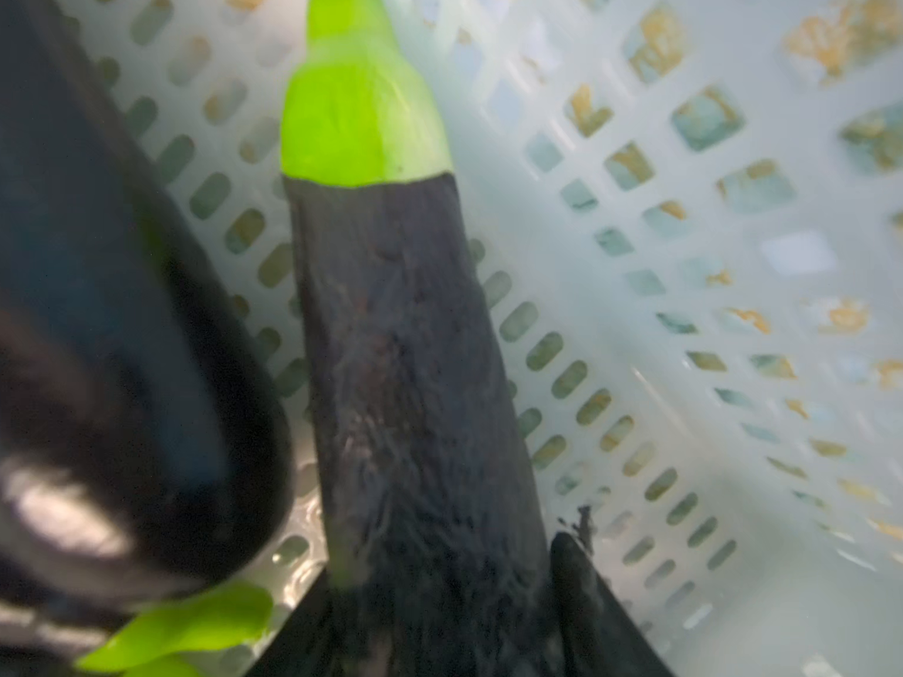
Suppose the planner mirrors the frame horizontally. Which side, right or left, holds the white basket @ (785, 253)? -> left
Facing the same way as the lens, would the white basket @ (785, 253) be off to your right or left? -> right
